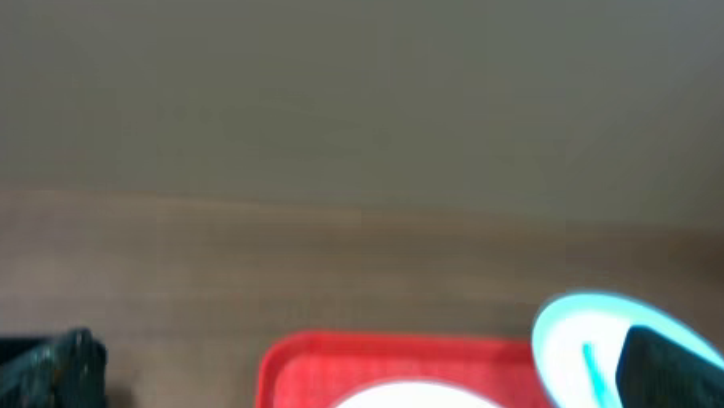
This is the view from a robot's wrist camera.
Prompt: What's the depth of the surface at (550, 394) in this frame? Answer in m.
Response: 0.419 m

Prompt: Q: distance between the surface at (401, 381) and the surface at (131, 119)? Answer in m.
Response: 0.415 m

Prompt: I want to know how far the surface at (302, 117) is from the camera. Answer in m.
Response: 0.618 m

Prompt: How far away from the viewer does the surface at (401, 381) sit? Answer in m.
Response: 0.437 m

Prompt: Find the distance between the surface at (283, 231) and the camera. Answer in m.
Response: 0.615 m

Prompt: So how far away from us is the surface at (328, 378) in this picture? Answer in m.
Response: 0.429 m

